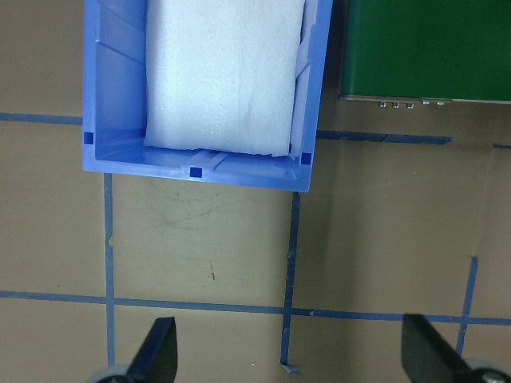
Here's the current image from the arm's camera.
How far must I translate sideways so my jaws align with the white foam?
(1) 5.5 centimeters right
(2) 5.5 centimeters left
(2)

would 59 centimeters of forward travel leave the gripper short of the white foam
(1) Yes
(2) No
(2)

